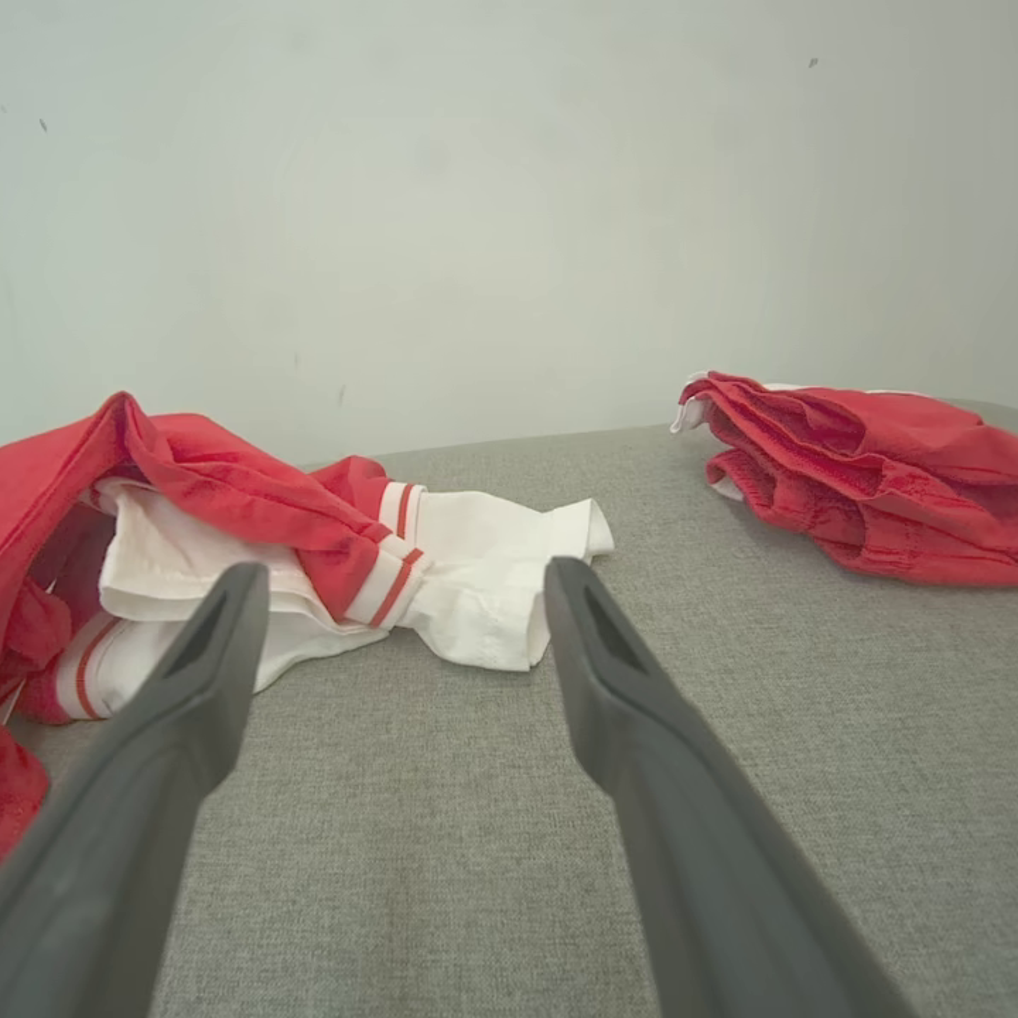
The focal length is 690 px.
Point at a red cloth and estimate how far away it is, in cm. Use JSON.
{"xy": [935, 504], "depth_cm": 25.4}
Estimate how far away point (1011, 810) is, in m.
0.187
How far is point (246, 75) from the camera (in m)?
0.499
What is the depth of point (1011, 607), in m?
0.251
